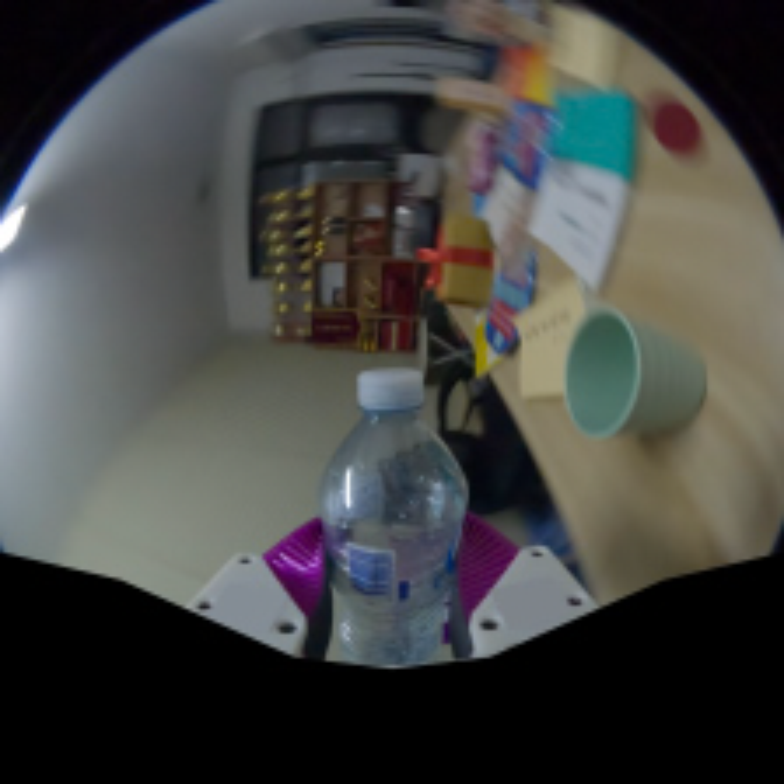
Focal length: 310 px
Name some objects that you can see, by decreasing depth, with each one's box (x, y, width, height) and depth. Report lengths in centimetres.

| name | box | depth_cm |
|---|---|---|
| black office chair | [438, 360, 115, 154] | 129.4 |
| beige notebook | [514, 276, 74, 123] | 38.5 |
| light green cup | [567, 308, 140, 130] | 18.5 |

